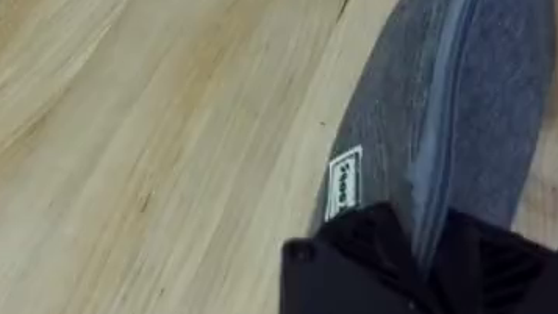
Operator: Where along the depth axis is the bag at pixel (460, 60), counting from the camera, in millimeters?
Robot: 205 millimeters
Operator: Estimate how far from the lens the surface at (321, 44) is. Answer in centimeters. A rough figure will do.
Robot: 34 centimeters
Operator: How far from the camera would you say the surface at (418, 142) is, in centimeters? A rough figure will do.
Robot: 19 centimeters
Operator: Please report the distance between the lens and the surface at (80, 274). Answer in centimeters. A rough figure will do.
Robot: 27 centimeters
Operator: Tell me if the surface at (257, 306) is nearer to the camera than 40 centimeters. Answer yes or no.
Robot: yes
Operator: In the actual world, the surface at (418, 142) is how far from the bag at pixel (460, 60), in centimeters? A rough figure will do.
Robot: 4 centimeters
